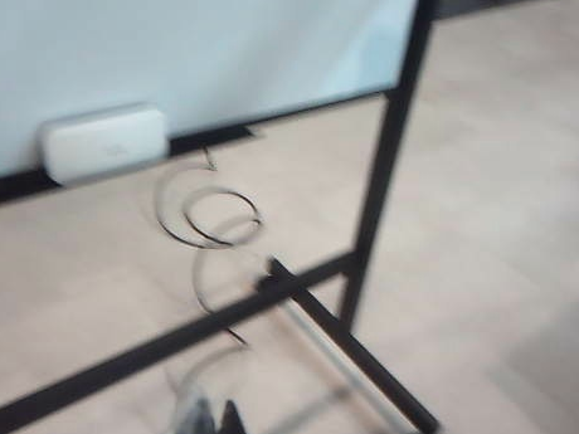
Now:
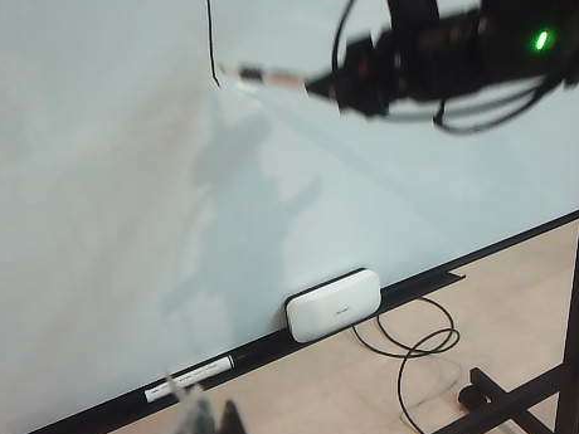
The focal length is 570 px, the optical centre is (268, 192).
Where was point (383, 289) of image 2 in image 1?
[172, 140]
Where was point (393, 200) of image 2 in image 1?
[189, 27]
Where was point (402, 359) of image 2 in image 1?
[204, 249]
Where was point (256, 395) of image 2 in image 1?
[36, 275]
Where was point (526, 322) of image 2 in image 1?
[326, 221]
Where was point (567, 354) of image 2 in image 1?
[353, 237]
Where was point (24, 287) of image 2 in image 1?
out of view
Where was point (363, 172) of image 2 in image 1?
out of view
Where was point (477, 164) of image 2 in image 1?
[291, 6]
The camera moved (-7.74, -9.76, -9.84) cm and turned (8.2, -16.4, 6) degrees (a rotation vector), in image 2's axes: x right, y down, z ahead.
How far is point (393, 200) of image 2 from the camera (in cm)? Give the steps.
In image 1: (189, 27)
Lens distortion: small
With the camera's turn undone = (189, 27) rotated by (-8.2, 16.4, -6) degrees = (341, 113)
Parallax in y = 113 − 200 = -87 px
Pixels from centre = 113 − 192 = -79 px
Depth = (focal length × move down − pixels from centre × move ahead) ÷ parallax = (570 × (-9.76) − (-79) × (-9.84)) ÷ (-87) = (-5563.2 − 777.36) ÷ (-87) = -6340.56 ÷ (-87) = 72.9 cm
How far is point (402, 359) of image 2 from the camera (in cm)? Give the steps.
In image 1: (204, 249)
Lens distortion: small
With the camera's turn undone = (204, 249) rotated by (-8.2, 16.4, -6) degrees = (380, 333)
Parallax in y = 333 − 359 = -26 px
Pixels from centre = 333 − 192 = 141 px
Depth = (focal length × move down − pixels from centre × move ahead) ÷ parallax = (570 × (-9.76) − 141 × (-9.84)) ÷ (-26) = (-5563.2 − (-1387.44)) ÷ (-26) = -4175.76 ÷ (-26) = 160.6 cm
